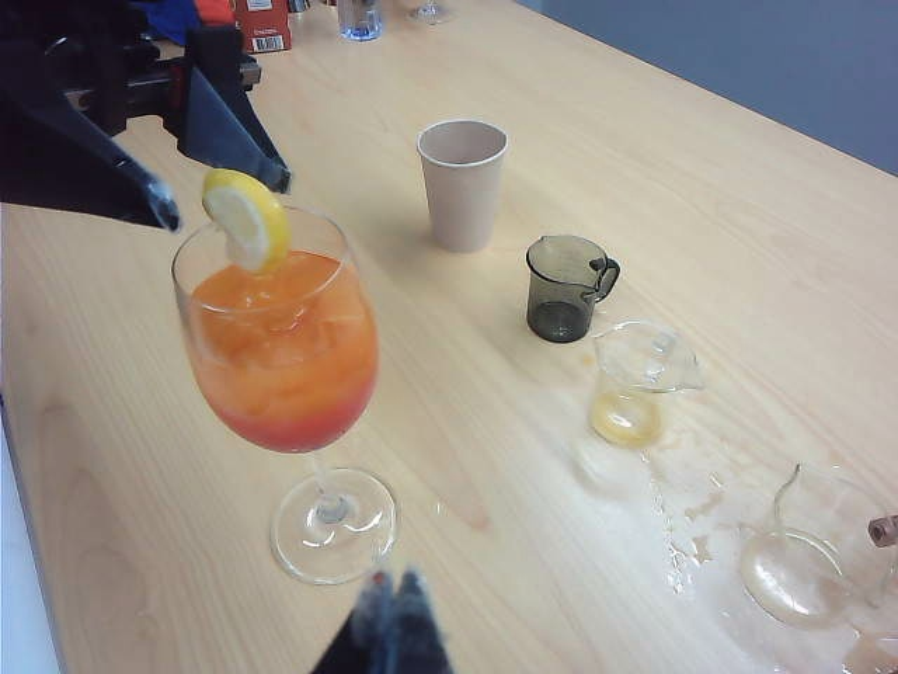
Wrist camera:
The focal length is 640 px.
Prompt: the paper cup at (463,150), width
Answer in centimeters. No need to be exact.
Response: 6 cm

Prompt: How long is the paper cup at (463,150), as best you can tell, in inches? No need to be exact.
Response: 4 in

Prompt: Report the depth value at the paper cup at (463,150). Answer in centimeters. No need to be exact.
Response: 55 cm

